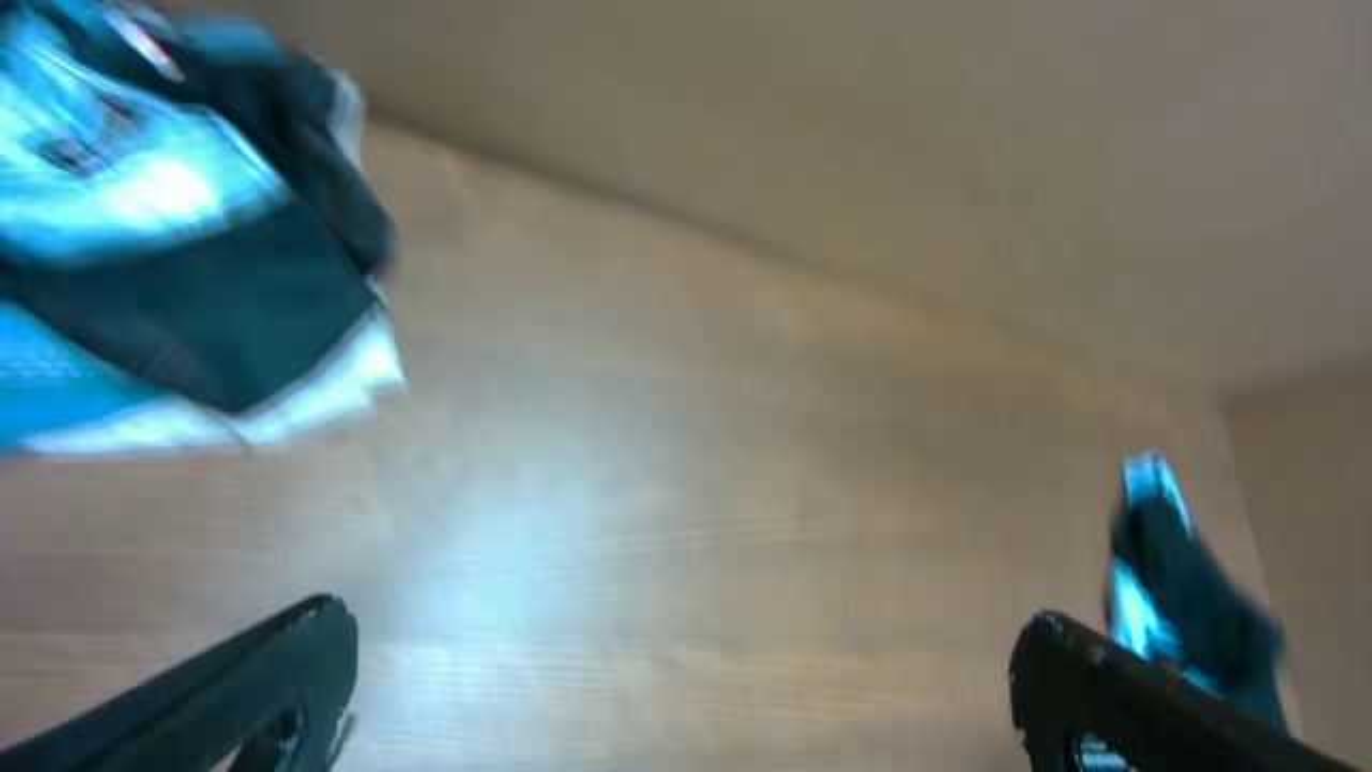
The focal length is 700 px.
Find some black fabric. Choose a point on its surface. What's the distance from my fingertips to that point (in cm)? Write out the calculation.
Where the fingertips would meet: at (680, 634), depth ≈ 9.5 cm
Black fabric: at (1227, 631), depth ≈ 75.5 cm
Forward = object depth - fingertip depth = 75.5 - 9.5 = 66.0 cm
Right of the fingertips ≈ 59.2 cm
Down from the fingertips ≈ 23.3 cm
Distance = √(forward² + right² + down²) = √(66.0² + 59.2² + 23.3²) = 91.7 cm
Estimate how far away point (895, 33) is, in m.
0.44
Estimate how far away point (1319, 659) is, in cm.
88.7
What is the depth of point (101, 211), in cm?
33.5
